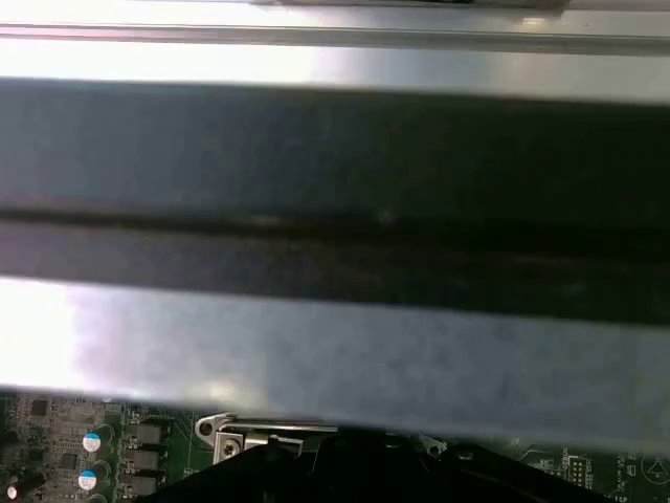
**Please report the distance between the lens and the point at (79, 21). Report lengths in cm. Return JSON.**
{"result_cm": 20.4}

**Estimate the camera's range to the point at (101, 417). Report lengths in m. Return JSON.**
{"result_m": 0.177}

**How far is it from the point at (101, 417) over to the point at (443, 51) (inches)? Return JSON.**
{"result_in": 9.1}

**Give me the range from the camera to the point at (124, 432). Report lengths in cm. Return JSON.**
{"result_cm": 17.6}

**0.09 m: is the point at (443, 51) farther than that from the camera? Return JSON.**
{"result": true}

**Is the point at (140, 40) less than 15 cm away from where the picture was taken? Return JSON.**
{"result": false}

